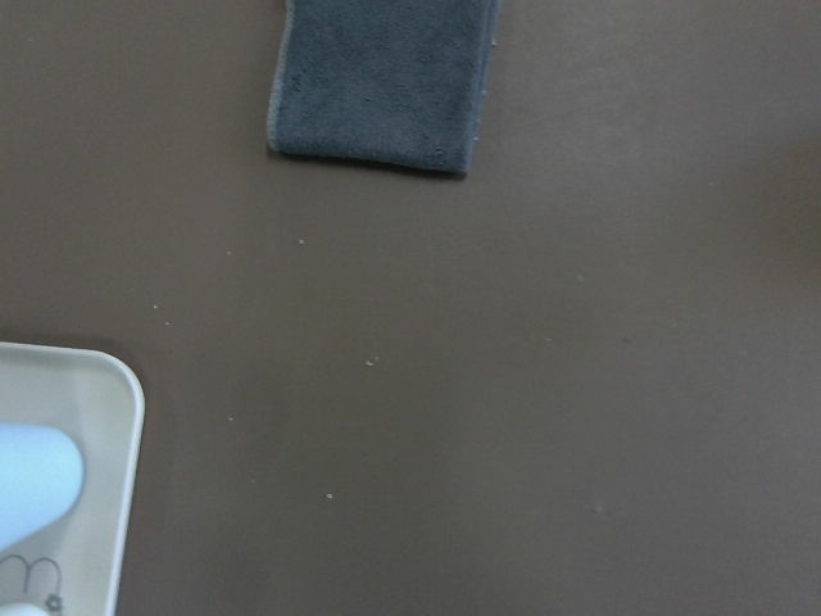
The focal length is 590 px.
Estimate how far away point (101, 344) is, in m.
0.36
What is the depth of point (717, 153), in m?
0.34
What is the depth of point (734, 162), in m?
0.34
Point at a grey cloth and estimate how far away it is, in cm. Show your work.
Location: (380, 80)
Edges: (278, 63), (483, 87)
Size in the image = sqrt((483 - 278)^2 + (87 - 63)^2) = 206 px
Actual size: about 12.5 cm
Distance from the camera = focal length * actual size / size in the image = 590 * 12.5 / 206 = 35.8 cm
